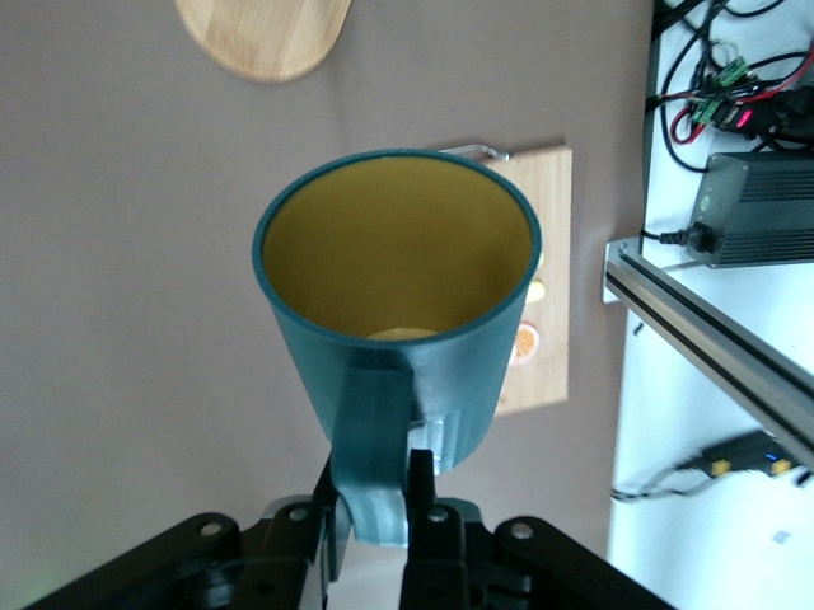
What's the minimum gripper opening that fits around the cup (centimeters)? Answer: 7.1 centimeters
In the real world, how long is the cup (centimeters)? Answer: 11.4 centimeters
